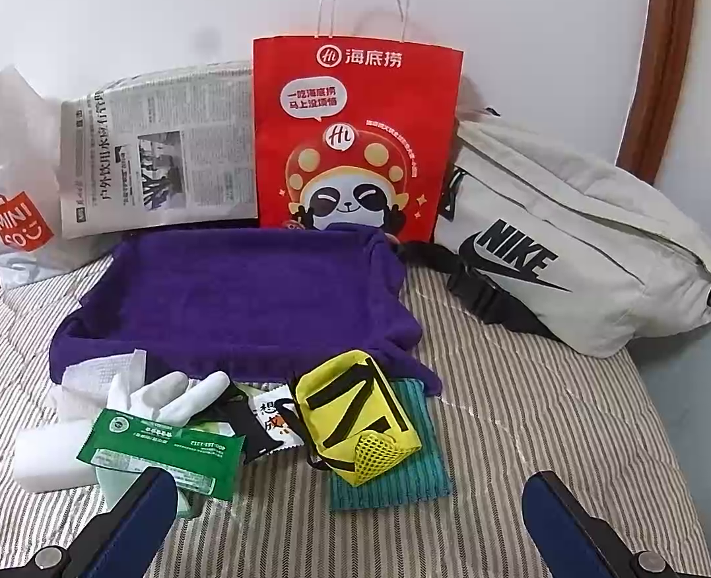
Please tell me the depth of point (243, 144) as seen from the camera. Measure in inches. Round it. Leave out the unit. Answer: 18
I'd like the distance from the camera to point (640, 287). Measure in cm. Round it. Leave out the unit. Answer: 34
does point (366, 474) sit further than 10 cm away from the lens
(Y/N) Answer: Y
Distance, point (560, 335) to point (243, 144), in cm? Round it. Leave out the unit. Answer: 43
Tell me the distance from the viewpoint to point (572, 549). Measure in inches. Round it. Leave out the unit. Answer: 3
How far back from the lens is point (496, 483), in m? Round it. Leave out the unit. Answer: 0.29
